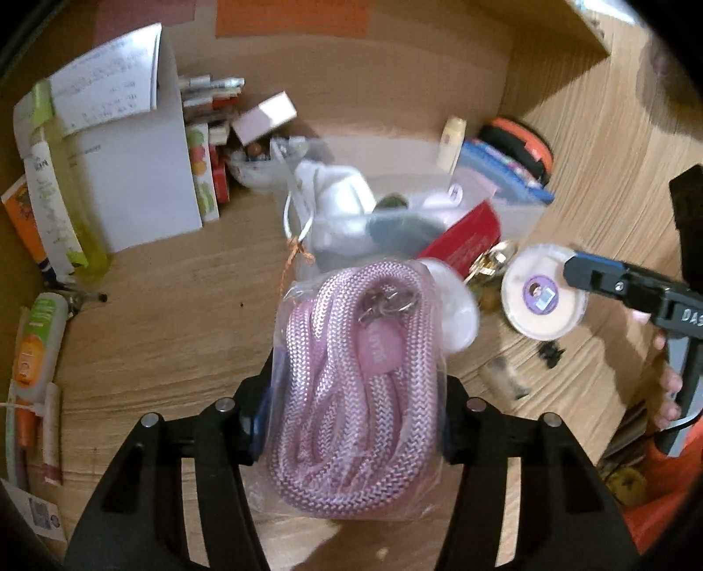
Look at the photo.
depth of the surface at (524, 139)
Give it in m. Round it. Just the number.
0.34
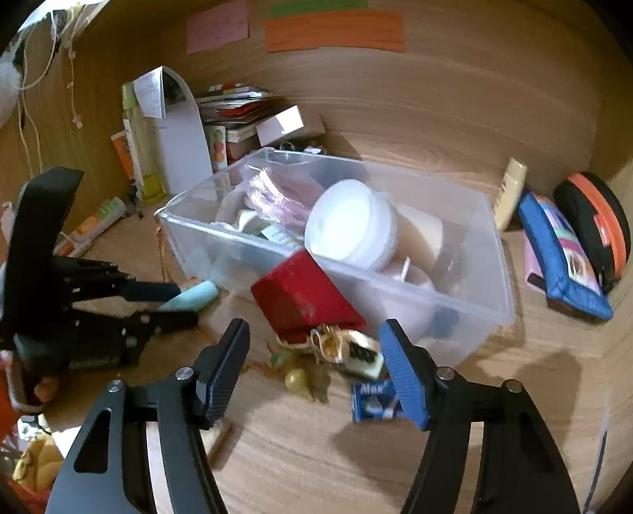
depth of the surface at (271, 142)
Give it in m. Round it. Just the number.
0.31
